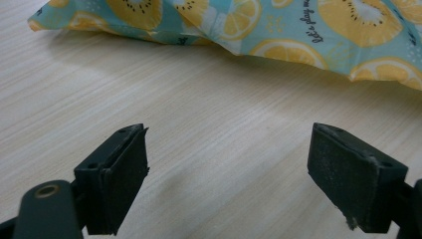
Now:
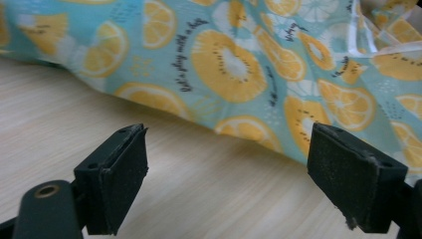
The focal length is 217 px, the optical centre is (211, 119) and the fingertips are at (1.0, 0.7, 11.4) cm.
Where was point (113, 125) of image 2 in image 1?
[240, 86]
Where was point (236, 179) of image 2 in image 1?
[368, 127]
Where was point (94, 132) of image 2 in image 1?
[226, 93]
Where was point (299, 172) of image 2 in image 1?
out of view
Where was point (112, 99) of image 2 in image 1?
[239, 62]
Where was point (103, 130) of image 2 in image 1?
[233, 91]
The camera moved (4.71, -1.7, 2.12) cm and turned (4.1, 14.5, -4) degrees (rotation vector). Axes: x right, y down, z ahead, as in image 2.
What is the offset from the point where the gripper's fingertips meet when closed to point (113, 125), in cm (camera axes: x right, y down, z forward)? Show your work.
Match in image 1: (240, 86)
Lens distortion: small
Without the rotation = (240, 86) rotated by (-4.1, -14.5, 4) degrees = (186, 102)
Parallax in x = 186 - 113 = 73 px
Pixels from centre = 186 - 211 = -25 px
Depth = (focal length * move right - pixels from centre * move ahead) / parallax = (217 * 4.71 - (-25) * 2.12) / 73 = (1022.07 - (-53)) / 73 = 1075.07 / 73 = 14.7 cm
Right of the camera = (x - centre x) * depth / focal length = (113 - 211) * 14.7 / 217 = -6.6 cm
Down from the camera = (y - centre y) * depth / focal length = (125 - 119) * 14.7 / 217 = 0.4 cm
Offset = (right, down, depth) - fingertips = (-6.6, 0.4, 14.7) - (1.0, 0.7, 11.4) = (-7.6, -0.3, 3.3) cm
Between the fingers? no
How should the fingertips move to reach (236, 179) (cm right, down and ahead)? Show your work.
Match in image 1: (368, 127)
Lens distortion: small
Without the rotation = (368, 127) rotated by (-4.1, -14.5, 4) degrees = (295, 148)
Parallax in x = 295 - 236 = 59 px
Pixels from centre = 295 - 211 = 84 px
Depth = (focal length * move right - pixels from centre * move ahead) / parallax = (217 * 4.71 - 84 * 2.12) / 59 = (1022.07 - 178.08) / 59 = 843.99 / 59 = 14.3 cm
Right of the camera = (x - centre x) * depth / focal length = (236 - 211) * 14.3 / 217 = 1.6 cm
Down from the camera = (y - centre y) * depth / focal length = (179 - 119) * 14.3 / 217 = 4.0 cm
Offset = (right, down, depth) - fingertips = (1.6, 4.0, 14.3) - (1.0, 0.7, 11.4) = (0.6, 3.3, 2.9) cm
Between the fingers? no
